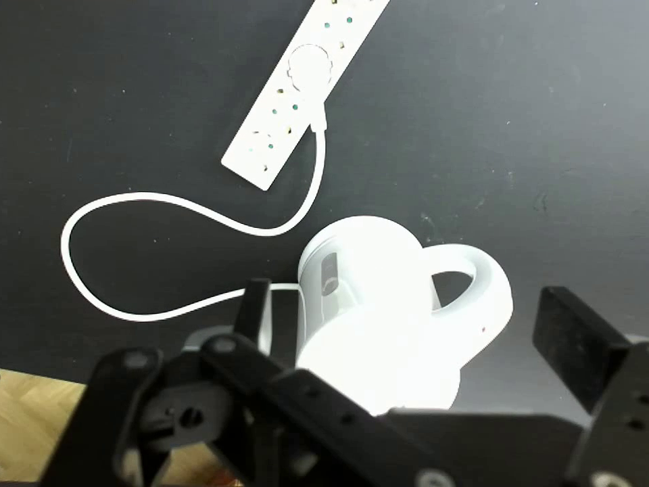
camera proximity the long white power strip @ x=283, y=101 vs the spot at pixel x=422, y=364	the spot at pixel x=422, y=364
range the long white power strip @ x=283, y=101 to the spot at pixel x=387, y=244	16 cm
d(the spot at pixel x=324, y=82, the spot at pixel x=439, y=228)	19 cm
estimated depth of the spot at pixel x=324, y=82	43 cm
farther one between the spot at pixel x=443, y=362 and the spot at pixel x=387, y=244	the spot at pixel x=387, y=244
